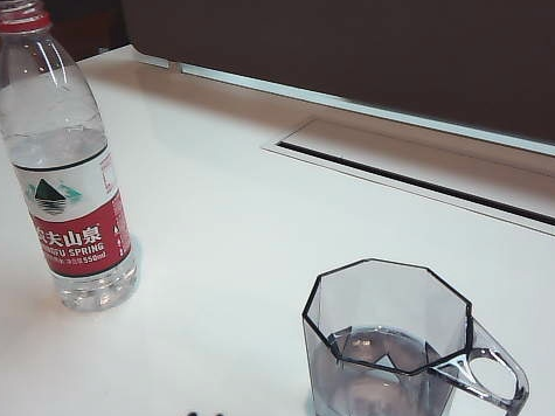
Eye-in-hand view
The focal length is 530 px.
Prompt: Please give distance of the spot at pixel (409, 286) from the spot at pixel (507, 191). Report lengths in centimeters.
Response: about 31.7 centimeters

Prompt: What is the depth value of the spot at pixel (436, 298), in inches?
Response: about 11.1 inches

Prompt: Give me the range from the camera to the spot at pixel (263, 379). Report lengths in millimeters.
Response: about 353 millimeters

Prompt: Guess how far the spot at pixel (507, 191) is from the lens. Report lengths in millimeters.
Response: about 557 millimeters

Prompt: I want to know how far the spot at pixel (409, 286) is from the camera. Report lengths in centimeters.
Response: about 29.3 centimeters

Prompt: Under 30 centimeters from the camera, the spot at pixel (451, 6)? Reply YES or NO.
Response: NO

